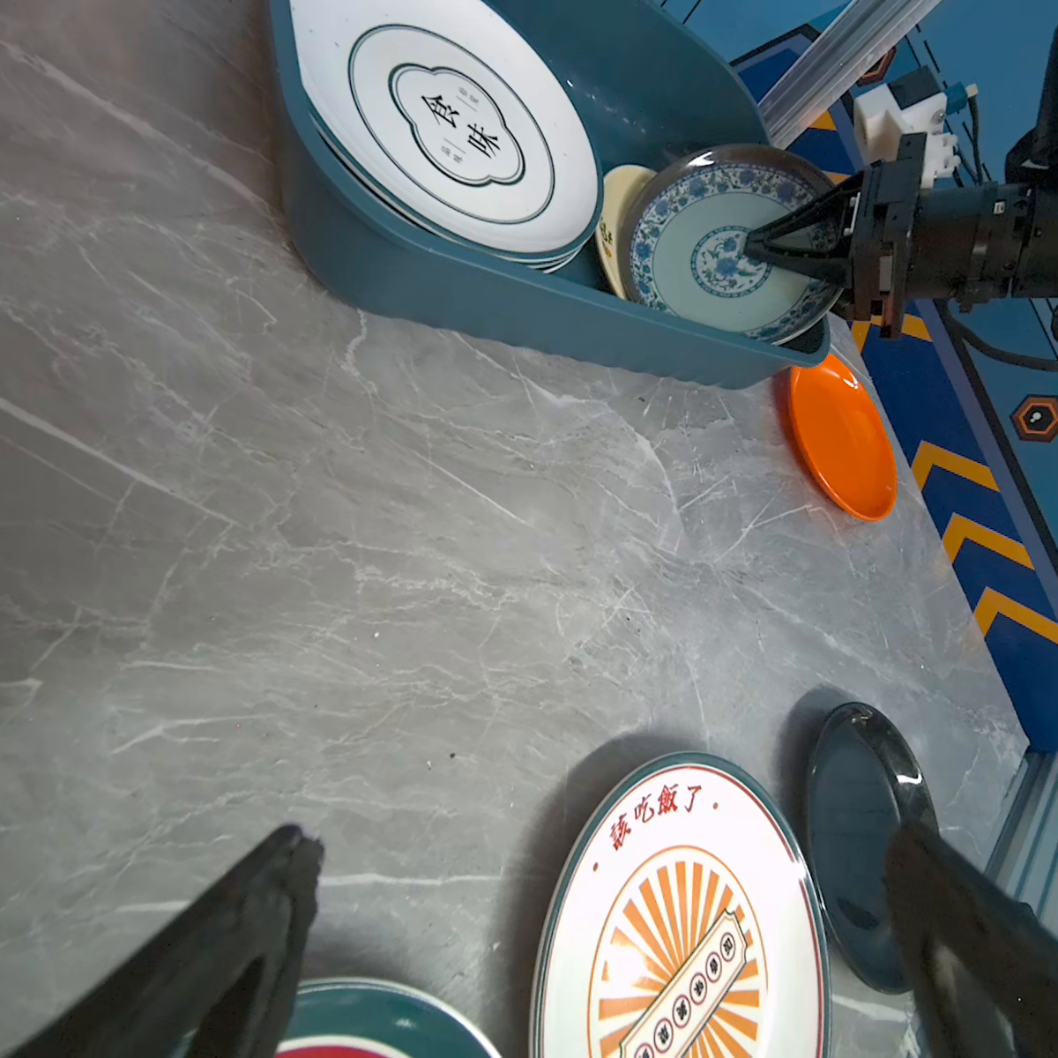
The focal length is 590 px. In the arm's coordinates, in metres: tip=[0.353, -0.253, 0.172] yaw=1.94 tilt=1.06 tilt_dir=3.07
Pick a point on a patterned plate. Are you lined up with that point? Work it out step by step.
Patterned plate: at (679, 285)
Going straight down, the gripper lands at: (323, 841)
Offset right in the picture ≈ 0.157 m
Offset up in the picture ≈ 0.306 m
Picture right, in the arm's axes = (cos(yaw), sin(yaw)) = (cos(1.94), sin(1.94)) = (-0.361, 0.933)
Picture up, in the arm's axes = (-sin(yaw), cos(yaw)) = (-0.933, -0.361)
Move = offset right · picture right + offset up · picture up = 0.157 · (-0.361, 0.933) + 0.306 · (-0.933, -0.361) = (-0.342, 0.036) m
New position = tip + move = (0.353, -0.253) + (-0.342, 0.036) = (0.011, -0.217) m
Length of the move = √((-0.342)² + 0.036²) = 0.344 m
Lined up (within 0.02 m)? 0.344 ≥ 0.02, so no
